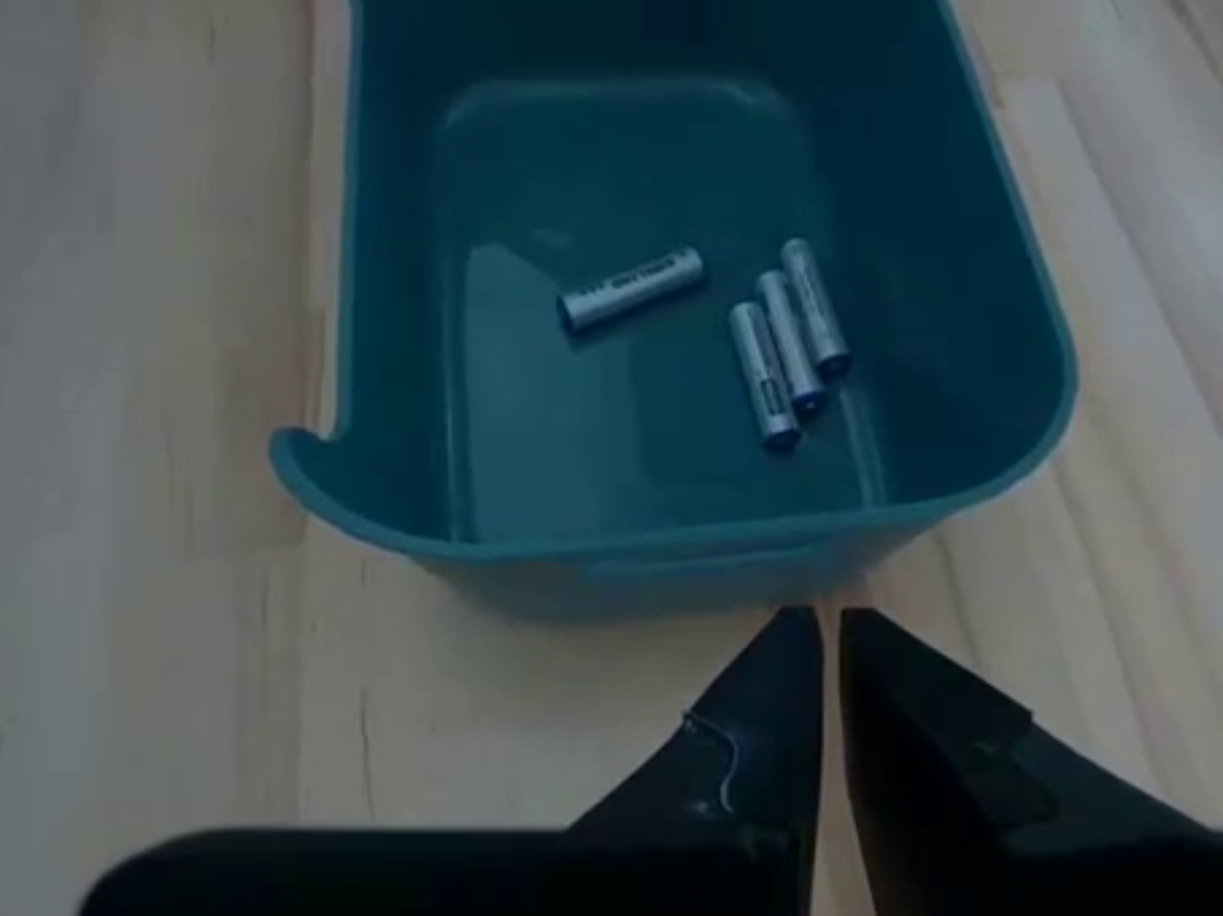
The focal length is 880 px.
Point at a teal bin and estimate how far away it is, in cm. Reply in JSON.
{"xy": [595, 133], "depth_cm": 27.6}
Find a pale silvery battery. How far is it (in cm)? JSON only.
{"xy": [822, 325], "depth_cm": 24.5}
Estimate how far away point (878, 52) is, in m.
0.232
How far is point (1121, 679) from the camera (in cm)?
22.3
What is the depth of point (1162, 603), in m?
0.233
